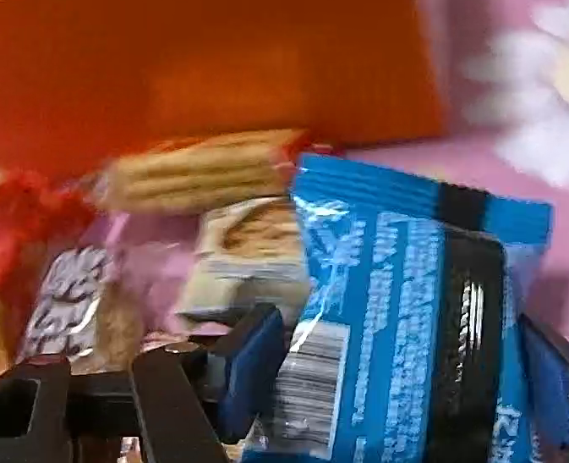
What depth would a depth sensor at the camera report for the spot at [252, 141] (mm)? 236
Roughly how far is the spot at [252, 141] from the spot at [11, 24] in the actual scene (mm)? 114
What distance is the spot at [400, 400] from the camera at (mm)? 114
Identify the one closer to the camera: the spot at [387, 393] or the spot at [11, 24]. spot at [387, 393]
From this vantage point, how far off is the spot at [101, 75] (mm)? 245
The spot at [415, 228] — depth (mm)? 133
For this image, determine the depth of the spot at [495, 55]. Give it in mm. 270
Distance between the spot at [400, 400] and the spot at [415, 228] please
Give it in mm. 39
